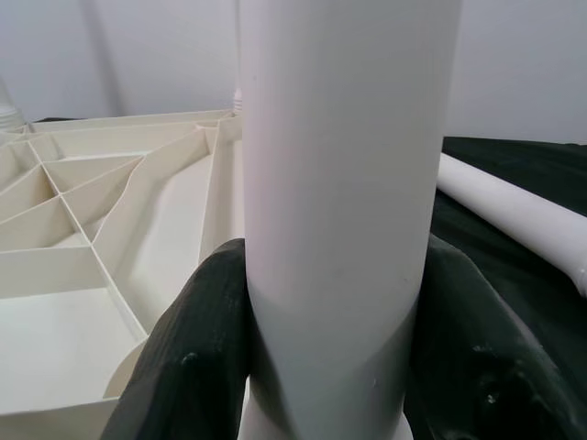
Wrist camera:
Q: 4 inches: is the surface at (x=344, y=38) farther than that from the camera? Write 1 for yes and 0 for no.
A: 0
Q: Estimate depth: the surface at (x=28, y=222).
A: 29.0 centimetres.
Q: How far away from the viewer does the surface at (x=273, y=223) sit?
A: 6.2 centimetres.
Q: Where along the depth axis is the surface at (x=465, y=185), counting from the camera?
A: 44.4 centimetres.
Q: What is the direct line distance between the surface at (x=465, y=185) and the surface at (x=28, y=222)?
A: 44.5 centimetres.
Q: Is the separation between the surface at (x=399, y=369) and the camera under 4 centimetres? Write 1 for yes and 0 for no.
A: 0
